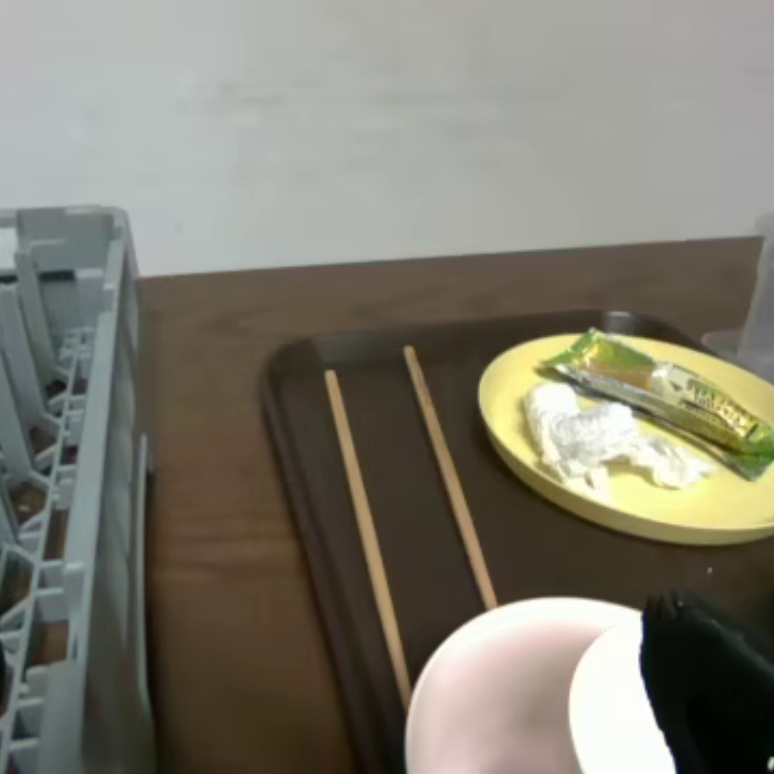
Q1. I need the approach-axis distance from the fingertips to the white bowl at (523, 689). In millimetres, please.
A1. Looks like 96 millimetres.

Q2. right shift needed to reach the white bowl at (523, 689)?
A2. yes

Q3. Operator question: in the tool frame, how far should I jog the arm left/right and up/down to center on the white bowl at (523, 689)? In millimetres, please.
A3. The gripper should go 72 millimetres right and 122 millimetres down.

